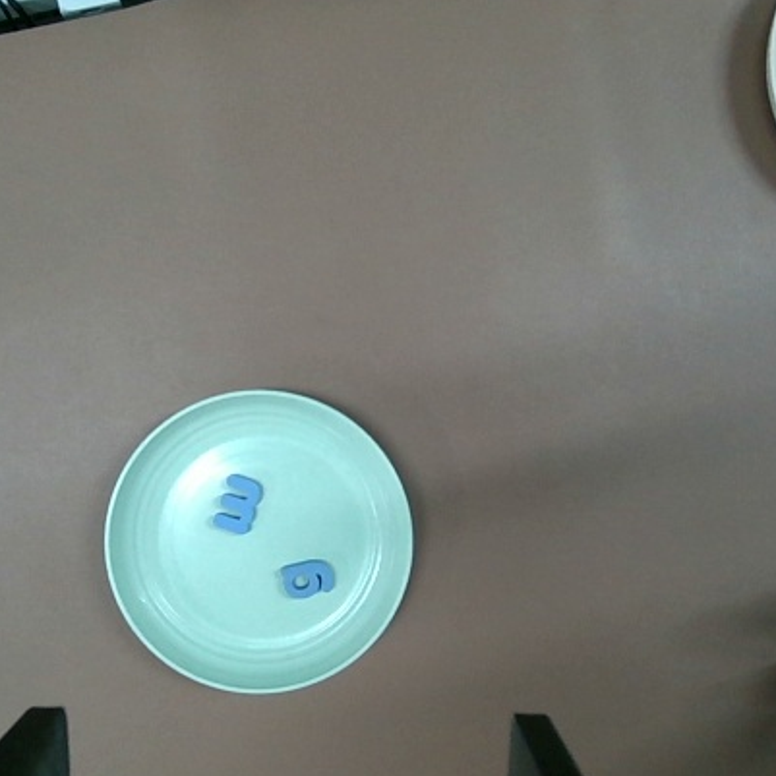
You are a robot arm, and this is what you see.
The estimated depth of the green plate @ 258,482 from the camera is 50.2 centimetres.
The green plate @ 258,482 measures 19.8 centimetres across.
